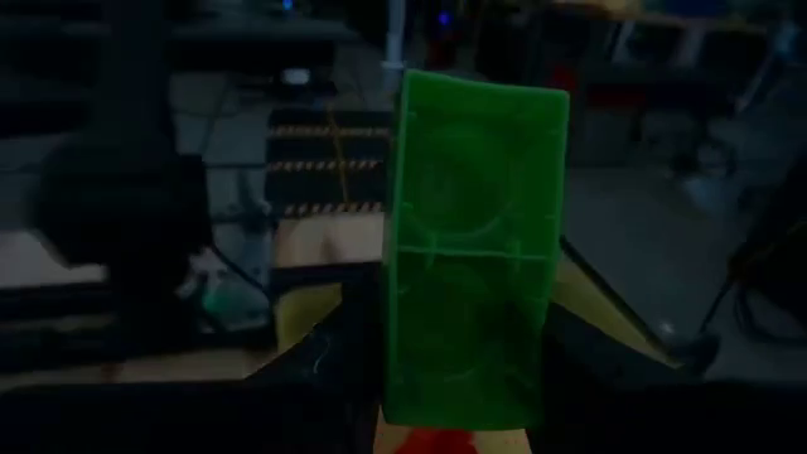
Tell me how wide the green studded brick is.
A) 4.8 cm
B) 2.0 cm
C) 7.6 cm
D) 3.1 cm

D

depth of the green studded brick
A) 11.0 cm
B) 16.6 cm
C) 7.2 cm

C

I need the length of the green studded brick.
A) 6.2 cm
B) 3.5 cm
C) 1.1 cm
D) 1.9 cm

A

